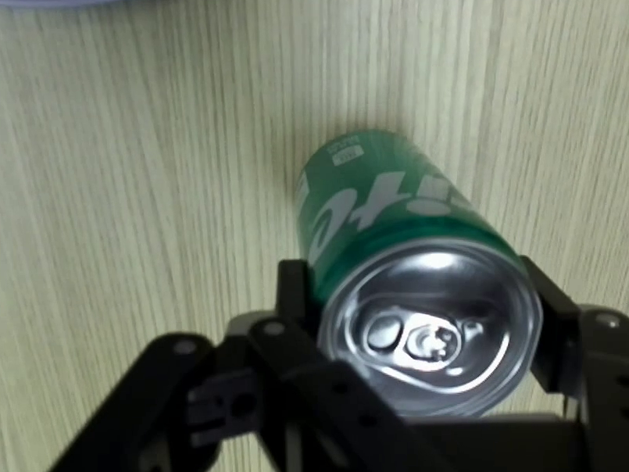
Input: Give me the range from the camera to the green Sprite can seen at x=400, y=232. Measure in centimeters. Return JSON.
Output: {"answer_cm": 13.6}
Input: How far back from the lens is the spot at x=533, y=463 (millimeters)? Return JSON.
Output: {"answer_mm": 86}
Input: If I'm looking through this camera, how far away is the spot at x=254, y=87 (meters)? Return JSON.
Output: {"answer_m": 0.222}
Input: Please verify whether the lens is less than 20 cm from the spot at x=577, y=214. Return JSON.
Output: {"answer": false}
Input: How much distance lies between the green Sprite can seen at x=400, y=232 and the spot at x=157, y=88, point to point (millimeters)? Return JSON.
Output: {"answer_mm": 128}
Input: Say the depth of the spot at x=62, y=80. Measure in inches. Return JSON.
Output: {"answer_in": 8.4}
